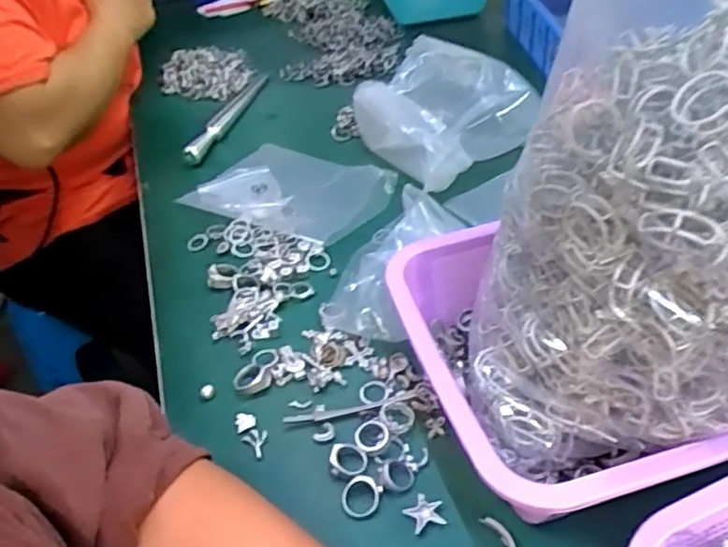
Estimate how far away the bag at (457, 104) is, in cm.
68.4
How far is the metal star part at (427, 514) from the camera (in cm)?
39.4
